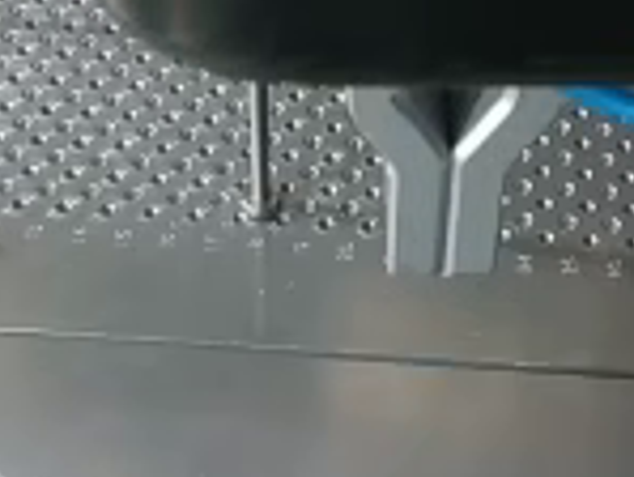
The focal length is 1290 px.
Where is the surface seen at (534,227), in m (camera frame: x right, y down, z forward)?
(0.099, -0.005, 0.588)

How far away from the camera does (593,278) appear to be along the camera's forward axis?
0.570 m

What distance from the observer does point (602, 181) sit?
60.6 centimetres

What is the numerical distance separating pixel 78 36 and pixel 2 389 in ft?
0.697

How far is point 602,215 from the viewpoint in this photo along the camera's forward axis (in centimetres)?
59.3

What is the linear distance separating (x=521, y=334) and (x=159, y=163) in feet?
0.613

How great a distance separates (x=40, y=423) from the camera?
521mm

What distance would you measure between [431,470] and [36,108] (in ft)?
0.877

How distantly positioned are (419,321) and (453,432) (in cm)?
5.5

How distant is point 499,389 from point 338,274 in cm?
8.8

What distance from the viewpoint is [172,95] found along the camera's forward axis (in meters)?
0.637

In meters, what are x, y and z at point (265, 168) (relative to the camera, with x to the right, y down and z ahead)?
(-0.023, -0.031, 0.572)

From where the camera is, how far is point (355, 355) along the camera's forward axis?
54.4 centimetres

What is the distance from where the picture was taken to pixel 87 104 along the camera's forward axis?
0.633 meters

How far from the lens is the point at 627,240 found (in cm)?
58.4

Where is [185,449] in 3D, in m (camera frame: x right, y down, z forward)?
(-0.052, 0.082, 0.515)

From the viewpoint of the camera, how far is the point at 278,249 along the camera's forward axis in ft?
1.896
